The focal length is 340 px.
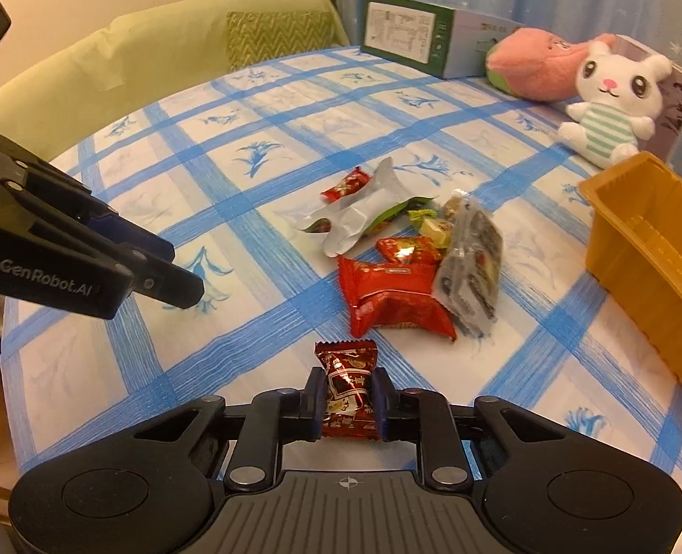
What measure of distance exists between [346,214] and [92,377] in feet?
0.647

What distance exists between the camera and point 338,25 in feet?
3.938

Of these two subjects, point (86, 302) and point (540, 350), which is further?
point (540, 350)

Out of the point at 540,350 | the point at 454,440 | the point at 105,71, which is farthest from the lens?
the point at 105,71

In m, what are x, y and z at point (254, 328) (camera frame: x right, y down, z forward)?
(-0.051, 0.030, 0.196)

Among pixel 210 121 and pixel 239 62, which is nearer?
pixel 210 121

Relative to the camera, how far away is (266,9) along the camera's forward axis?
102.4cm

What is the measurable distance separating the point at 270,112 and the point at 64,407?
372 mm

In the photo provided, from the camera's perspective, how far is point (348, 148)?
1.066ft

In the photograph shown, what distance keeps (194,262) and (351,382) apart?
151 mm

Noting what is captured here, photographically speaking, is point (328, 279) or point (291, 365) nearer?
point (291, 365)

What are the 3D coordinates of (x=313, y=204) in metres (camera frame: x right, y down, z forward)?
(-0.022, -0.057, 0.268)

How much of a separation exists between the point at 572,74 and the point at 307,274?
502 mm

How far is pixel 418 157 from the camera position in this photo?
1.036ft

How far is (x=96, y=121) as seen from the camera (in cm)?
105.5

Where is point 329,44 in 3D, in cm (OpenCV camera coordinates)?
(-4.9, -92.9, 115.4)

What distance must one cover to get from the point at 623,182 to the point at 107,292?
347mm

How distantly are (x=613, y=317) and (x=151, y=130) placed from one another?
1.754ft

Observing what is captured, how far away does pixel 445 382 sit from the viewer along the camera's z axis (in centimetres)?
17.4

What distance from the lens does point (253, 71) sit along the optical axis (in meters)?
0.495

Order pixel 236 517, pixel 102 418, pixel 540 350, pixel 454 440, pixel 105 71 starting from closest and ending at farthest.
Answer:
pixel 236 517 → pixel 454 440 → pixel 102 418 → pixel 540 350 → pixel 105 71

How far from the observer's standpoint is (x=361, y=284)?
0.605 feet

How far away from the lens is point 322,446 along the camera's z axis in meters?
0.151
